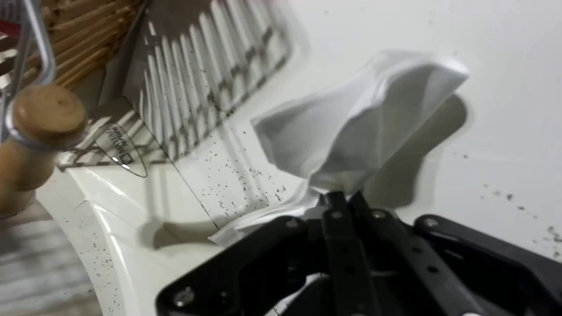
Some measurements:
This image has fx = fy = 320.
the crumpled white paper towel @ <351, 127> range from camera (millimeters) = 128
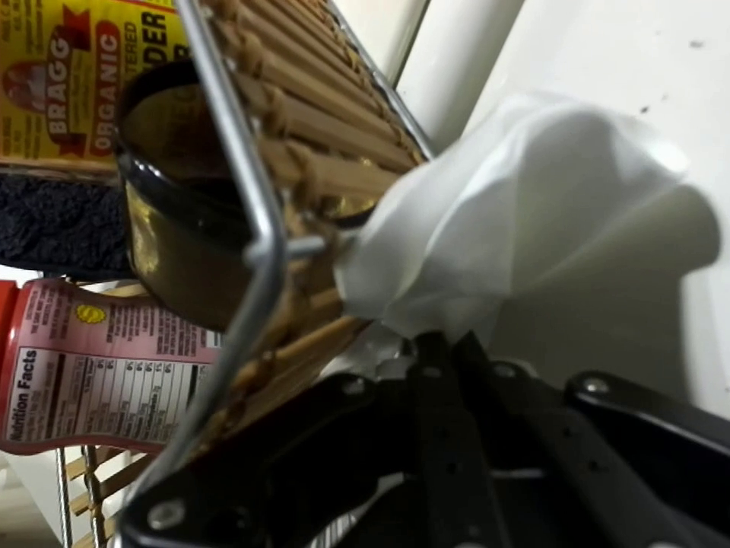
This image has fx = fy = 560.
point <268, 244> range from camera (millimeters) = 71
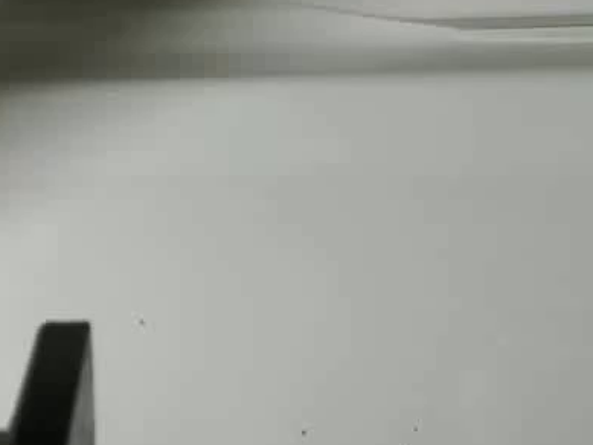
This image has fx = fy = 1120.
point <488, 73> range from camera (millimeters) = 302
